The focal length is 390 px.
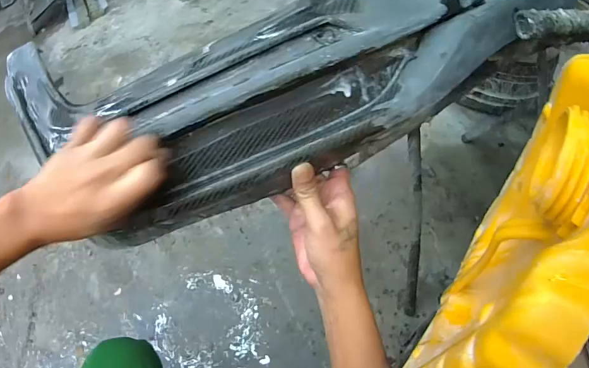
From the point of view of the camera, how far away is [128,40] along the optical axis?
1.77 metres

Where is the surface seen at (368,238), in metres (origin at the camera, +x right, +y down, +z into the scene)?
(0.215, 0.155, 1.091)

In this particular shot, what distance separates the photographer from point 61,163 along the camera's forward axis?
0.28m

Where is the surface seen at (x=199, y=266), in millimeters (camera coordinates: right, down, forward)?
(-251, 224, 1004)

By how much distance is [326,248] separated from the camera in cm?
34.6

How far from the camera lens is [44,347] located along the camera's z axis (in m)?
0.84

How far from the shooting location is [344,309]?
35.3cm

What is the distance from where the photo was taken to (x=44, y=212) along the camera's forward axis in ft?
0.87

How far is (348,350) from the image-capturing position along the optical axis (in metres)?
0.35

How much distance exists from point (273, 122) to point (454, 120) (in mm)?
1191

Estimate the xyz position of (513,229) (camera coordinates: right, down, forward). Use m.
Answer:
(0.139, 0.029, 0.214)

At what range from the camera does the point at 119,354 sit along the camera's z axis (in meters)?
0.56

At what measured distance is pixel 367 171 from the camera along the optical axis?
4.005 ft
